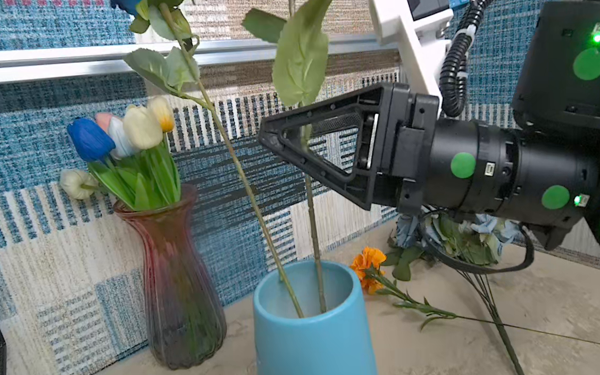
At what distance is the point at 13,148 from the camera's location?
45.5cm

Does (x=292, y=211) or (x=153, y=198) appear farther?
(x=292, y=211)

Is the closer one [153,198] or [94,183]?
[153,198]

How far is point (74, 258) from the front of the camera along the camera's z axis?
0.510m

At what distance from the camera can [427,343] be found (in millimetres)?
463

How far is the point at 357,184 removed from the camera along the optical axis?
0.202m

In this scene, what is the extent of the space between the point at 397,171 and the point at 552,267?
55.3 centimetres

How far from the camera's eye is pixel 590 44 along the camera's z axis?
0.178 metres

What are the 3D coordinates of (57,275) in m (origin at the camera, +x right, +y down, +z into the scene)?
(-0.324, 0.111, 0.501)

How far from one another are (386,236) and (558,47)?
0.608 meters

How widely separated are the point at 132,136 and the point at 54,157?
0.164m

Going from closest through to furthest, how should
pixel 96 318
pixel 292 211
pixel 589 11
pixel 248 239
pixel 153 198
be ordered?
1. pixel 589 11
2. pixel 153 198
3. pixel 96 318
4. pixel 248 239
5. pixel 292 211

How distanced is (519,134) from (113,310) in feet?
1.860

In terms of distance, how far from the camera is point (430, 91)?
232 mm

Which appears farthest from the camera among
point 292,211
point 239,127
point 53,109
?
point 292,211

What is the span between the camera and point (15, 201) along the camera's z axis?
1.524 feet

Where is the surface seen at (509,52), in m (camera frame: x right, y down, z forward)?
(0.395, -0.237, 0.650)

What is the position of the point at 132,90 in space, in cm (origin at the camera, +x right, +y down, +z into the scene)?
(-23.1, -12.5, 51.8)

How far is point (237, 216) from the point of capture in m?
0.647

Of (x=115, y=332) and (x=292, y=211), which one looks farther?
(x=292, y=211)

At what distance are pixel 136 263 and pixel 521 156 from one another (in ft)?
1.749

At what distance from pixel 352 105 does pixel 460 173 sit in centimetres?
7.7

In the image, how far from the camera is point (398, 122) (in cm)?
19.3
